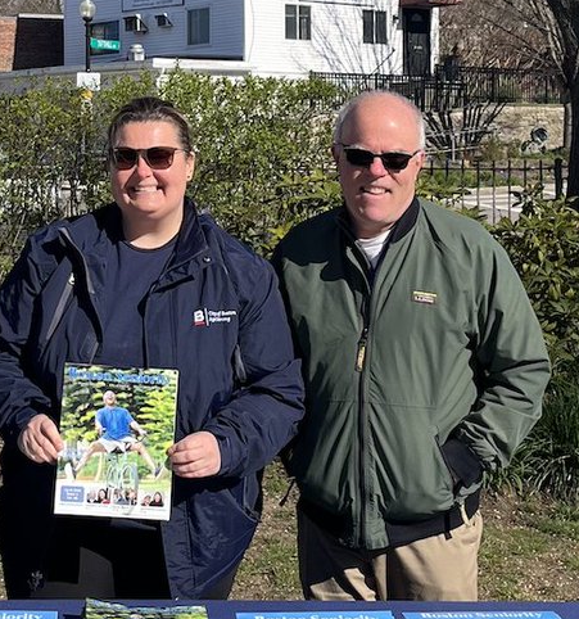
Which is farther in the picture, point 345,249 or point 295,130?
point 295,130

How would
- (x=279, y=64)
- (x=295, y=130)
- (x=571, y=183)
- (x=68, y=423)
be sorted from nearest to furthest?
(x=68, y=423) < (x=295, y=130) < (x=571, y=183) < (x=279, y=64)

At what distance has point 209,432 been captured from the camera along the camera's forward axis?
11.7 feet

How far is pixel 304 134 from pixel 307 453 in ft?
21.3

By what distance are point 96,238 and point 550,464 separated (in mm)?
4849

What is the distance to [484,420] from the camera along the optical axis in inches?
155

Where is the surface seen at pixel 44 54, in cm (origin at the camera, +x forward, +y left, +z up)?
(5800, 966, 1001)

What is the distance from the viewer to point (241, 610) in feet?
11.0

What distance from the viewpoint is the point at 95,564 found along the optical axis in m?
3.77

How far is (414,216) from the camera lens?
3974mm

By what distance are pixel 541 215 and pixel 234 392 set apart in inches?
215

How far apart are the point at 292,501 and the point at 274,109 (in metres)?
3.31

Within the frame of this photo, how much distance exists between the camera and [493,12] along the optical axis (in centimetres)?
5402

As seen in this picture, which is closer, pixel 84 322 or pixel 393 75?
pixel 84 322

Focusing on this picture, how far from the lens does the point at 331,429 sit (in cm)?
387

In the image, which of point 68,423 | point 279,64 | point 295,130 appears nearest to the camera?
point 68,423

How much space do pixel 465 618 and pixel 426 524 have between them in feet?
2.09

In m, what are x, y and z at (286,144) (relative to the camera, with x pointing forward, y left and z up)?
(9.95, 0.03, 1.09)

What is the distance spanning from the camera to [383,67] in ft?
172

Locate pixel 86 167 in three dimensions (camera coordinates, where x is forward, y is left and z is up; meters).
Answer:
(10.11, 1.40, 0.98)

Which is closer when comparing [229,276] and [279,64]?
[229,276]

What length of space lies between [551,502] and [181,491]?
4.73 m

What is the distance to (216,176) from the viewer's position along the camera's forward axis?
986cm
